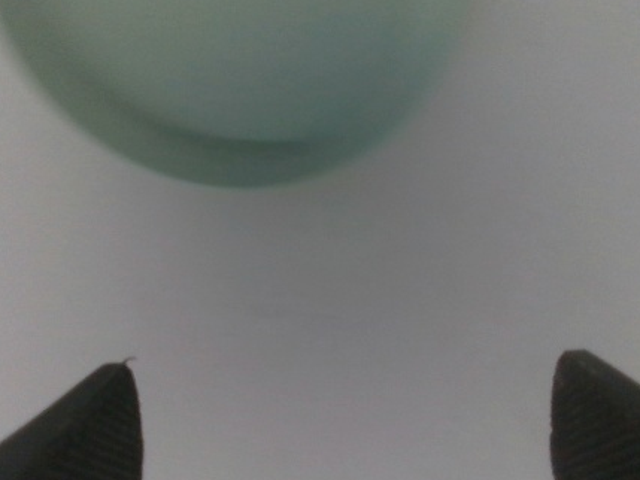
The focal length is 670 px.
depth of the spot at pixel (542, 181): 297 millimetres
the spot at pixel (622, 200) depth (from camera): 299 millimetres
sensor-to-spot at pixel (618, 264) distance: 301 millimetres
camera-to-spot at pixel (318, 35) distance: 282 millimetres
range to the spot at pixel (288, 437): 297 millimetres
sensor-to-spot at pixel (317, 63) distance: 283 millimetres
